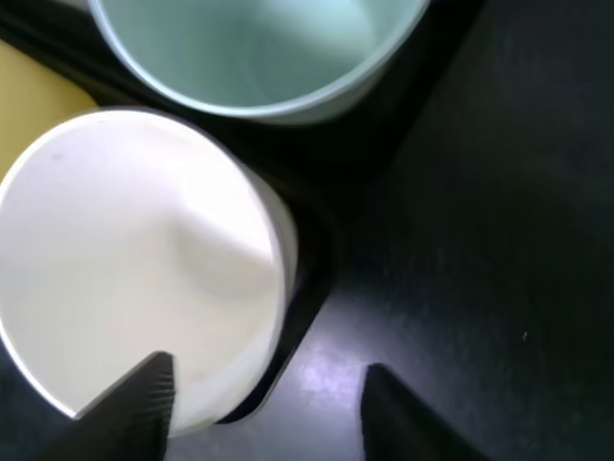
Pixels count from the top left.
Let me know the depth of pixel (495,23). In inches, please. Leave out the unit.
7.0

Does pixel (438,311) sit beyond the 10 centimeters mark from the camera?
Yep

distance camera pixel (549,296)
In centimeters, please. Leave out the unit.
17.6

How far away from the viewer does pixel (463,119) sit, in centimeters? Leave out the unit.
17.9

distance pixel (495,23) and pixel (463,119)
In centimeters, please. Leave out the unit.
4.0

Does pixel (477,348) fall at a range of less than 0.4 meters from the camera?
Yep

